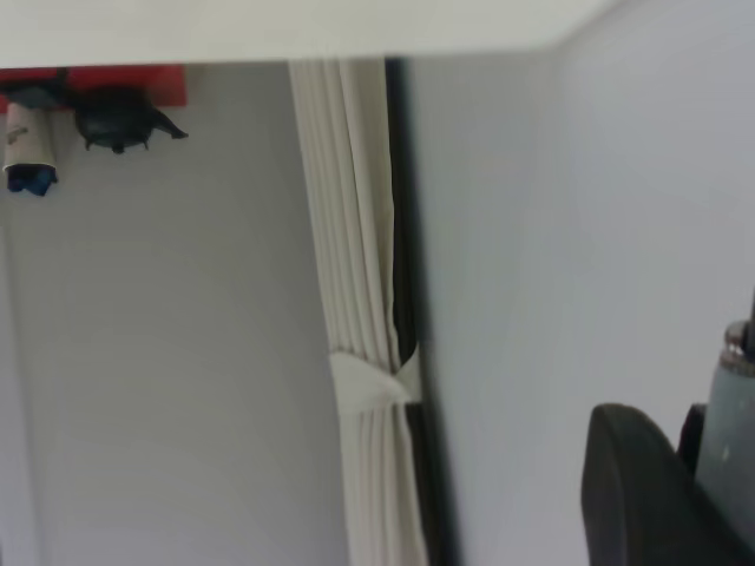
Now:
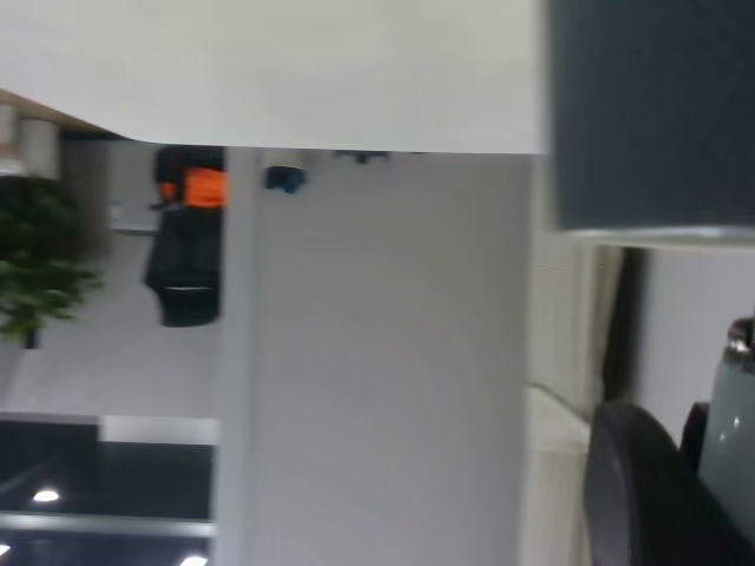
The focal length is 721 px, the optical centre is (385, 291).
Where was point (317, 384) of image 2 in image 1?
[104, 401]
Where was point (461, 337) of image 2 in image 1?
[256, 325]
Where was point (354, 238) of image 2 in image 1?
[123, 237]
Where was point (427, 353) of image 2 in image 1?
[222, 346]
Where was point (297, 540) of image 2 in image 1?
out of view
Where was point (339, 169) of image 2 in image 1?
[95, 165]
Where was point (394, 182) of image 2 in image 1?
[159, 173]
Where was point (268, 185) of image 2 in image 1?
[13, 189]
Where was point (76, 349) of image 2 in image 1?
out of view
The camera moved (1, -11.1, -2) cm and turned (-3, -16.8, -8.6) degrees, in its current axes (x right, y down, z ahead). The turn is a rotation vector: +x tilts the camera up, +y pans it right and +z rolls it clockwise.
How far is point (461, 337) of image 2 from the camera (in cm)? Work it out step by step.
Same point in image 1: (256, 325)
Lens distortion: small
Without the rotation = (256, 325) rotated by (3, 16.8, 8.6) degrees = (468, 283)
Parallax in y = 283 - 337 = -54 px
Pixels from centre = 283 - 291 = -8 px
Depth = (focal length · move down - pixels from centre · move ahead) / parallax = (721 · (-11.1) - (-8) · (-2)) / (-54) = (-8003.1 - 16) / (-54) = -8019.1 / (-54) = 148.5 cm
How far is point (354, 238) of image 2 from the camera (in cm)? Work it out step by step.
Same point in image 1: (123, 237)
Lens distortion: small
Without the rotation = (123, 237) rotated by (3, 16.8, 8.6) degrees = (356, 182)
Parallax in y = 182 - 238 = -56 px
Pixels from centre = 182 - 291 = -109 px
Depth = (focal length · move down - pixels from centre · move ahead) / parallax = (721 · (-11.1) - (-109) · (-2)) / (-56) = (-8003.1 - 218) / (-56) = -8221.1 / (-56) = 146.8 cm
